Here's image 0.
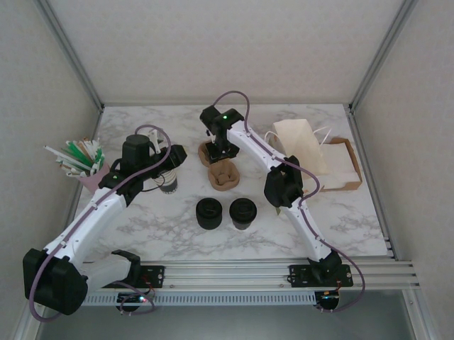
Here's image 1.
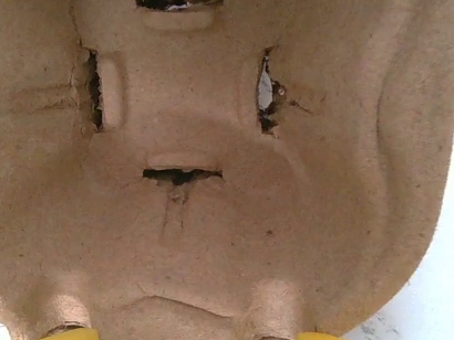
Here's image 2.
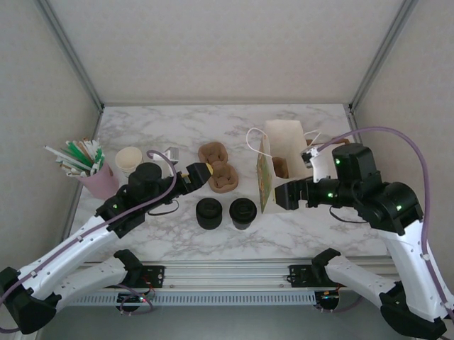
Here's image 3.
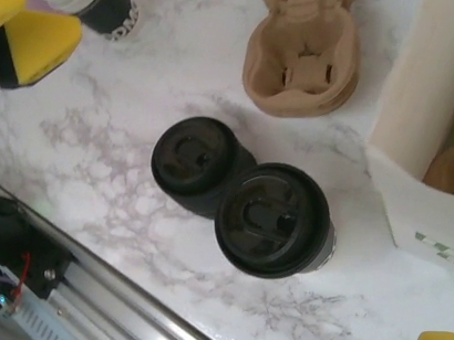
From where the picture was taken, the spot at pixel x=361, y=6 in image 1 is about 8.2 cm away.
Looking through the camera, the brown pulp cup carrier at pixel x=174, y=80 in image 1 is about 11.6 cm away.
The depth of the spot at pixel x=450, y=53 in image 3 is 24.9 cm.
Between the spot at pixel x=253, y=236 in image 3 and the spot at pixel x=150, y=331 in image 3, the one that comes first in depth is the spot at pixel x=253, y=236 in image 3.
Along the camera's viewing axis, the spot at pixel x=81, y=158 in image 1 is 11.5 cm out.
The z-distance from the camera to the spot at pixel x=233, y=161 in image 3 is 40.6 cm.
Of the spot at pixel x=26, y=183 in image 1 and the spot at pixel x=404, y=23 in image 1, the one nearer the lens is the spot at pixel x=404, y=23 in image 1.
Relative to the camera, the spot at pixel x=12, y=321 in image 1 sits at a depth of 9.0 cm.
